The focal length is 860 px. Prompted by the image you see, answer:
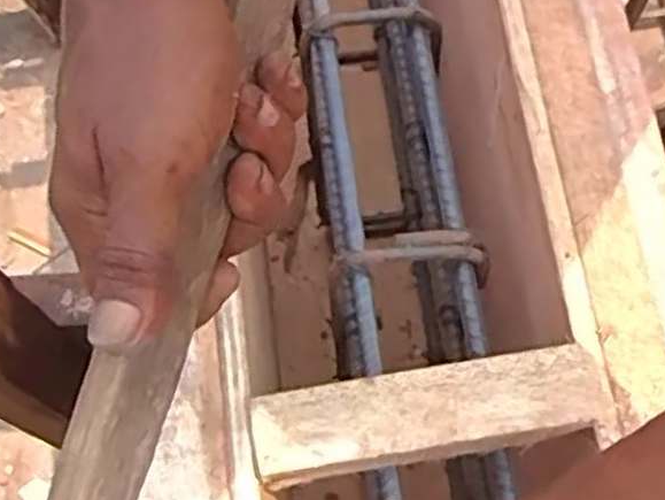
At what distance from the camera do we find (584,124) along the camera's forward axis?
43.9 cm

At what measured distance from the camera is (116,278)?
25.9 centimetres

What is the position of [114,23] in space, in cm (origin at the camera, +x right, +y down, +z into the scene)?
(-6.2, -6.4, 25.3)

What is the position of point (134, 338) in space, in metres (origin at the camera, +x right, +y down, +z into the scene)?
(-0.059, 0.027, 0.259)

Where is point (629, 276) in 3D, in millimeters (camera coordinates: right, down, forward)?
(144, 13, 409)

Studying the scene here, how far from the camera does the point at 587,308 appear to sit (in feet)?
1.323

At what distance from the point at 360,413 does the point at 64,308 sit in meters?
0.413

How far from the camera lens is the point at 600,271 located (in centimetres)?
41.0

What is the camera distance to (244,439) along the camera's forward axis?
380 mm

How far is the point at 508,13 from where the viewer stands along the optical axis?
1.523ft

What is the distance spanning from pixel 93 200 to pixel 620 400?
0.821 feet

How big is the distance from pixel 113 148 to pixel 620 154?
27.7cm

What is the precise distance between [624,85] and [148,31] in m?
0.283

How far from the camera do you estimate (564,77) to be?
0.450 meters

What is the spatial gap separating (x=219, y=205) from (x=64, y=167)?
0.170ft

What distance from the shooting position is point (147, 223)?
0.838 ft

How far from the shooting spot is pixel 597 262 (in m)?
0.411
